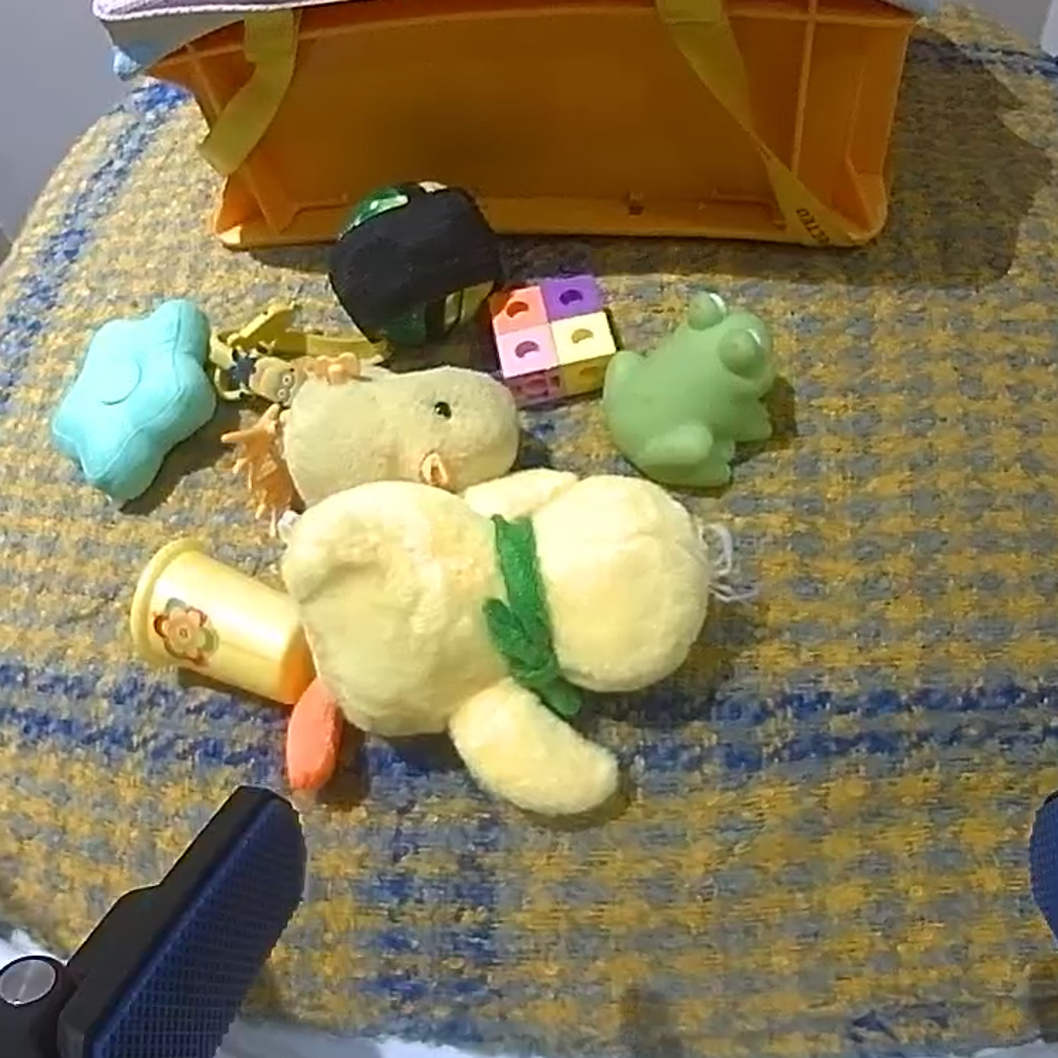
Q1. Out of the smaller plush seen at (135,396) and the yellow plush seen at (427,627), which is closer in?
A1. the yellow plush

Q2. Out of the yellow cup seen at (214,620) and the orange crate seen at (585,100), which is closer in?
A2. the yellow cup

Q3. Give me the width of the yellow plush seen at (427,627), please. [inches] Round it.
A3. 4 in

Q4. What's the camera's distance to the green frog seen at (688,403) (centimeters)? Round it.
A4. 27 cm

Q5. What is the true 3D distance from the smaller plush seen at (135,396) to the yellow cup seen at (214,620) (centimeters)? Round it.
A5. 11 cm

